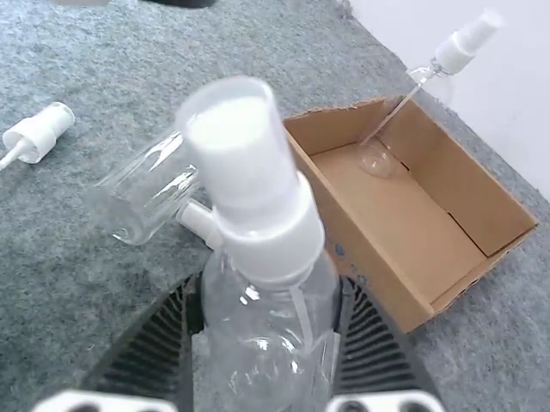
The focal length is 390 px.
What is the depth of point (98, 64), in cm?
31.5
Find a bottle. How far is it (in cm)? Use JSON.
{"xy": [453, 55], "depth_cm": 26.8}
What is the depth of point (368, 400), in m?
0.074
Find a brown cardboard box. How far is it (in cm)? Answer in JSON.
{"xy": [424, 231], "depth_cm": 32.9}
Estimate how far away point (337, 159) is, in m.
0.345
